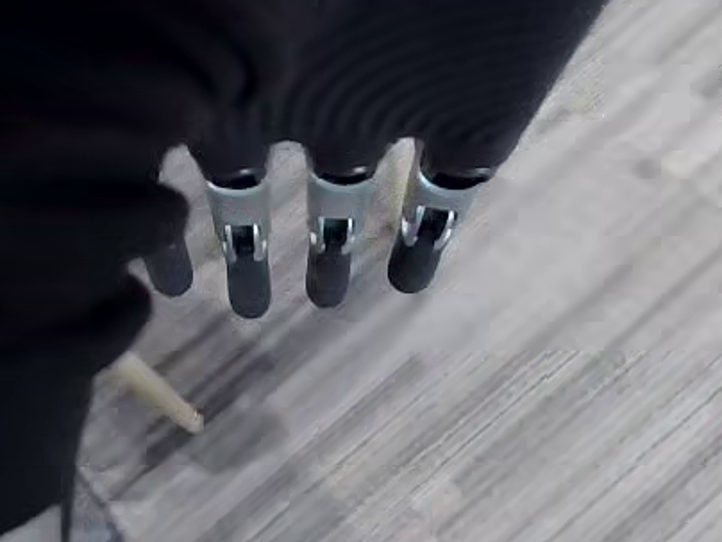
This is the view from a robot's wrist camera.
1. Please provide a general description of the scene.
A dark robotic hand with jointed grey and black fingers extends from the top of the view above a grey surface with a streaked, wood-like pattern. A large dark shape fills the left side, and a slender cream-coloured object protrudes from behind it. The rest of the surface is largely clear.
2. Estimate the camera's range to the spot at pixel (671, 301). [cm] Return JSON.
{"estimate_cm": 59.7}
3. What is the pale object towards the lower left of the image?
It is a slender, cream-coloured, rod-like object that is partly hidden behind the dark shape on the left.
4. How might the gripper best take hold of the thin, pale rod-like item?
Gently, across its narrow width.
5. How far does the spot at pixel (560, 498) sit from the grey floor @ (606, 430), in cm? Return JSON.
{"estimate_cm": 8.2}
